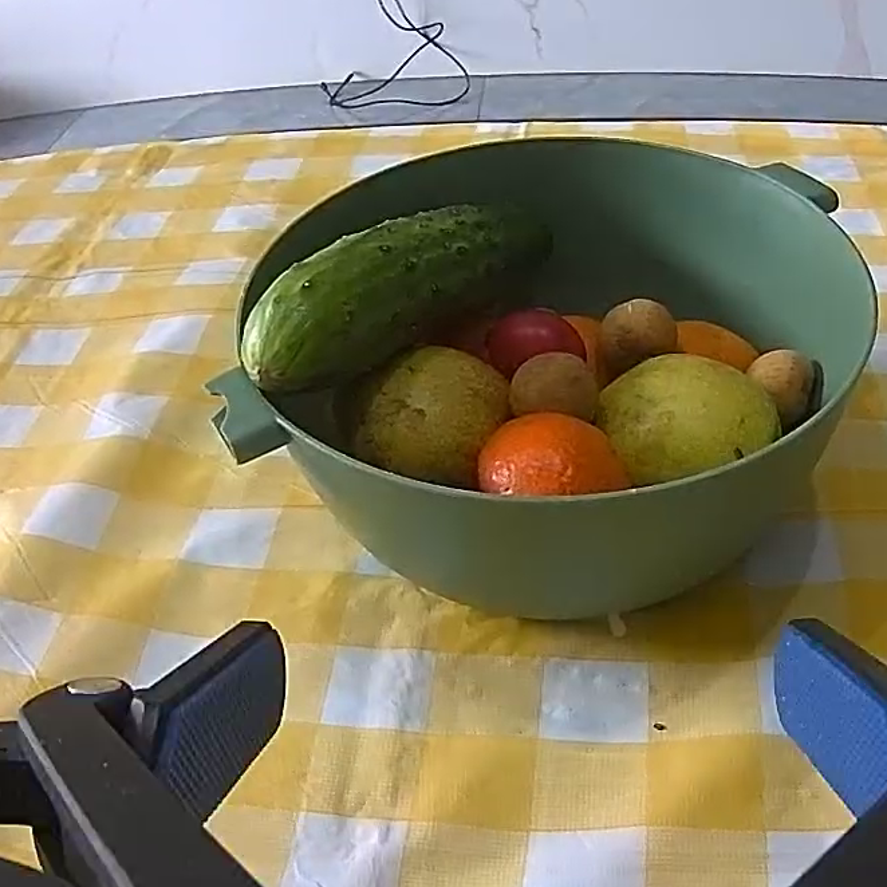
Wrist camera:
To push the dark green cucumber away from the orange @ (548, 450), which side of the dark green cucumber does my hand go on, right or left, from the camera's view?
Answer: right
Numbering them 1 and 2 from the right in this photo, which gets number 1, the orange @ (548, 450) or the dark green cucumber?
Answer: the orange
